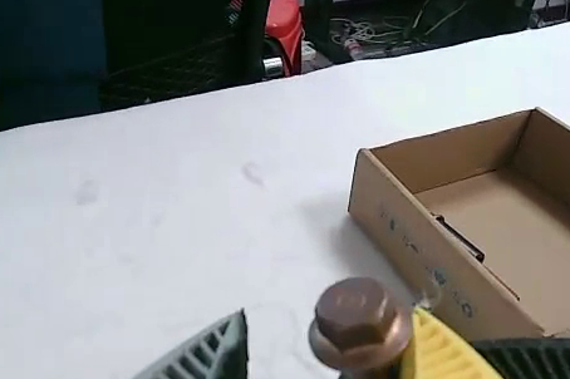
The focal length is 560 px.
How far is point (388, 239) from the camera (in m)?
0.335
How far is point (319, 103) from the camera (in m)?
0.493
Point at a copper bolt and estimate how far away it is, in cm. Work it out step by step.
Location: (362, 331)
Opposite edges: (320, 298), (397, 359)
Size in the image = √((397 - 320)² + (359 - 298)²) = 98 px
Actual size ≈ 1.8 cm
Distance from the camera = focal length · actual size / size in the image = 560 · 1.8 / 98 = 10.3 cm
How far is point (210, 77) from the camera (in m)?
0.800
